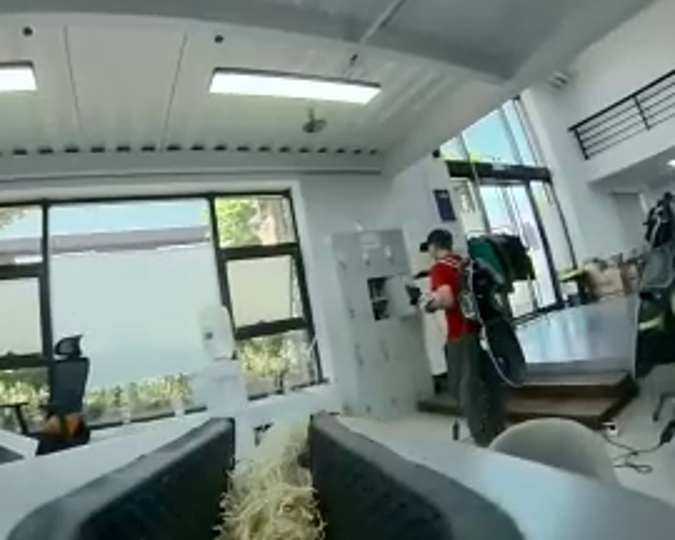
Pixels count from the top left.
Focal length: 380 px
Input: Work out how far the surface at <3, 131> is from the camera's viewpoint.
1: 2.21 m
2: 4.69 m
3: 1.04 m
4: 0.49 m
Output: 1
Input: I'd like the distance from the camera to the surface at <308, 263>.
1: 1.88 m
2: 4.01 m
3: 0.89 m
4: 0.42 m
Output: 2
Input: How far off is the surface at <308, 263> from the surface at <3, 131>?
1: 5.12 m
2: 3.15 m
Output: 2
